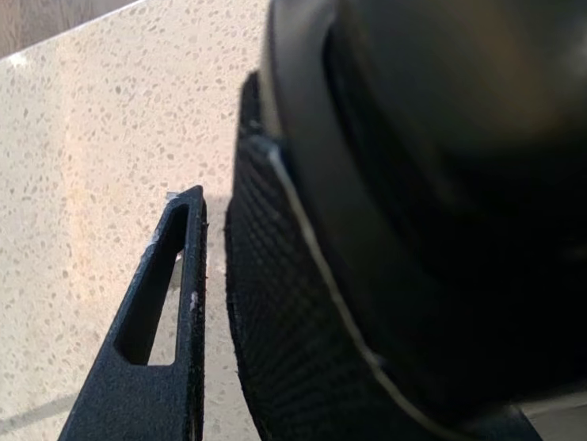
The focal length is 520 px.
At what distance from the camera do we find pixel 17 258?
0.890 ft

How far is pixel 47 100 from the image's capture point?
0.983ft

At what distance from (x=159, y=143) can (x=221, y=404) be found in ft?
0.463

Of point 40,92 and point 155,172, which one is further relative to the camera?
point 40,92

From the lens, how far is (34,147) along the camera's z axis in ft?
0.956

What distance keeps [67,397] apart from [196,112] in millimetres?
164

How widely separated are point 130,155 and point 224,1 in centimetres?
10.6

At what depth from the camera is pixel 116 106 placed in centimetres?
28.7

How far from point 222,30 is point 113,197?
4.45 inches

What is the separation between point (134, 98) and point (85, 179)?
0.055 m

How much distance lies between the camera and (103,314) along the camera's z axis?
0.251m

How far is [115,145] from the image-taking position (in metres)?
0.279

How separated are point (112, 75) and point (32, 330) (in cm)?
15.5

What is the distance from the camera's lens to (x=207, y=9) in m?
0.294

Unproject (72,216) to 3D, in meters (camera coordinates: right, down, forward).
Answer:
(-0.125, -0.003, 0.271)

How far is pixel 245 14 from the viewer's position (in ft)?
0.941

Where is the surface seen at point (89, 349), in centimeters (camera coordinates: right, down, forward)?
(-10.5, 6.6, 24.7)

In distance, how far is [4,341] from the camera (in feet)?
0.845

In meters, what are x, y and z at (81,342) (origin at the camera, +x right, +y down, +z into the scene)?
(-0.110, 0.063, 0.249)
